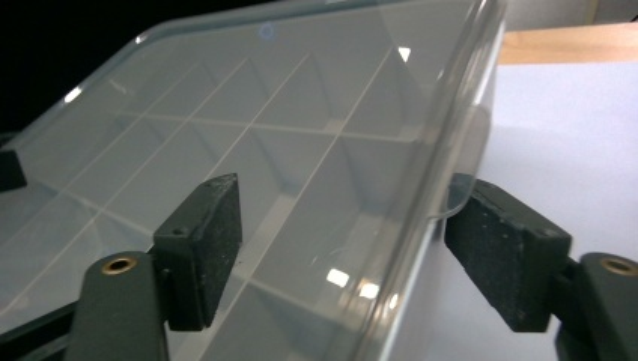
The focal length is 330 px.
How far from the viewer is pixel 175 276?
7.0 cm

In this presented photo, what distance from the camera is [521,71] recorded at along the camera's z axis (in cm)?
22.6

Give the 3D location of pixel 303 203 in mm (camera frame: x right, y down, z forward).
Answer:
(-6, 10, 141)

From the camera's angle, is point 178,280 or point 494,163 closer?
point 178,280

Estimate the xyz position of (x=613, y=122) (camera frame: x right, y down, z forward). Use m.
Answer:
(0.160, -0.031, 0.176)

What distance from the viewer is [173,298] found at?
0.235 ft

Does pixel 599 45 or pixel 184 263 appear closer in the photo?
pixel 184 263

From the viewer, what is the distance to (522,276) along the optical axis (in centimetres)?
6.7

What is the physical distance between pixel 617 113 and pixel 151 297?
0.24 m

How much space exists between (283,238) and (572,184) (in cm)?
14.6

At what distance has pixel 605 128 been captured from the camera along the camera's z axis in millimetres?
175

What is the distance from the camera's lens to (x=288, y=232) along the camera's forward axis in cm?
13.5

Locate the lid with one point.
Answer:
(249, 104)

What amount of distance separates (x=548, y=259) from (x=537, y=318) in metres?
0.01

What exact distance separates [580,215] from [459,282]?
6.4 centimetres

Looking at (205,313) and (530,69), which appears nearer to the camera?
(205,313)

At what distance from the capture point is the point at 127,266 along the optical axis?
0.07 metres

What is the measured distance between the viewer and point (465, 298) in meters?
0.15
